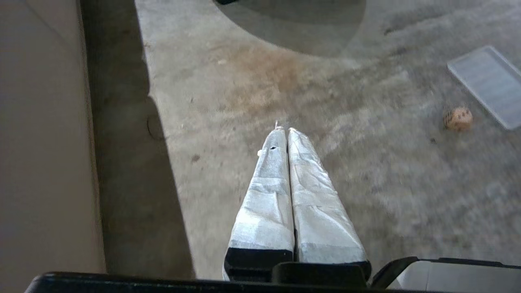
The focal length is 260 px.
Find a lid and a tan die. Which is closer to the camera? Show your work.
Lid: at (488, 83), depth ≈ 82.6 cm
Tan die: at (457, 118), depth ≈ 72.8 cm
Depths: 72.8 < 82.6
Closer: tan die
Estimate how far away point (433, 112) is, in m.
0.790
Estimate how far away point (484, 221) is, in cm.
66.6
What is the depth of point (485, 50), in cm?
87.4
